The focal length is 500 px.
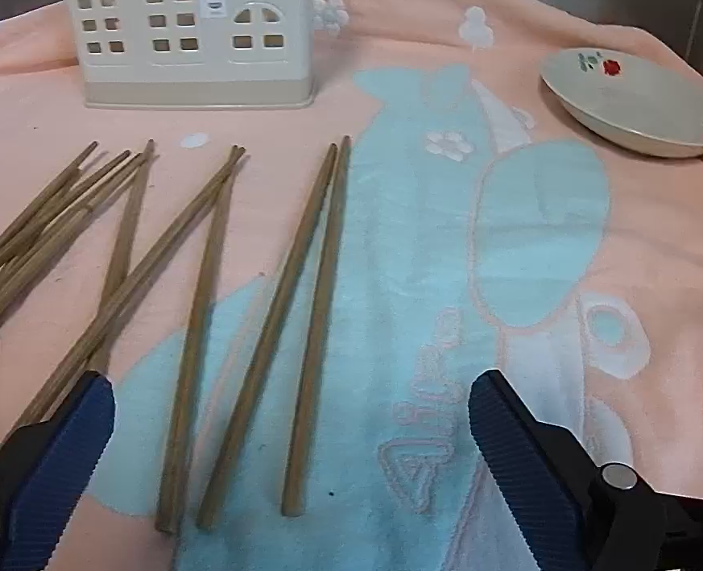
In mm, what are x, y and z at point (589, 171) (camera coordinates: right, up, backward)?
(166, 74, -308)

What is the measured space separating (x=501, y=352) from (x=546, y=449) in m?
0.124

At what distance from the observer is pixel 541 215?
271 millimetres

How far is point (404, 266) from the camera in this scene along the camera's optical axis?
0.237 meters

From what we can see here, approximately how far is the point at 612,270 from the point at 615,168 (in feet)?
0.373

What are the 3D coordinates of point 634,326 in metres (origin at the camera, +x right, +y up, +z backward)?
(0.139, -0.022, -0.215)

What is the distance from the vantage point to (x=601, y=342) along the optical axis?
0.687 ft

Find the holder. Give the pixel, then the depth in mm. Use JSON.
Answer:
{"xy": [192, 18], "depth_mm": 294}

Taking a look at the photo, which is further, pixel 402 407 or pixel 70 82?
pixel 70 82

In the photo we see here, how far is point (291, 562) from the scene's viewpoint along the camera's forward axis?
5.61 inches

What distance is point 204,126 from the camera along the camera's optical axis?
32.7 cm

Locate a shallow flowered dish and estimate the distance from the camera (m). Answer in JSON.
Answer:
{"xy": [635, 107], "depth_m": 0.374}

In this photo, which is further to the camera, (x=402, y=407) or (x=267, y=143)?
(x=267, y=143)

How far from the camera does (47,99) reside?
360 millimetres

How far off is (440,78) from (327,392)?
320mm

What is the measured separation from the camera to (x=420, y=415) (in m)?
0.185

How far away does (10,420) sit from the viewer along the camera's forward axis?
0.162 m

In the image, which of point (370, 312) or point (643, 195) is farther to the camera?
point (643, 195)

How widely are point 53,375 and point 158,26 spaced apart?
25.6 centimetres
